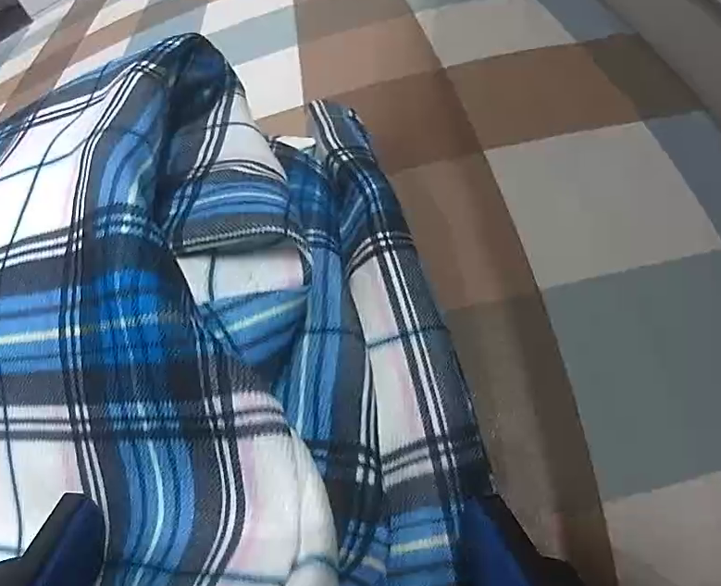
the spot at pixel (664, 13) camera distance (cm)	19
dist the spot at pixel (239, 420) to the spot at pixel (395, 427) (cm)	4
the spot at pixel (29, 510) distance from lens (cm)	11
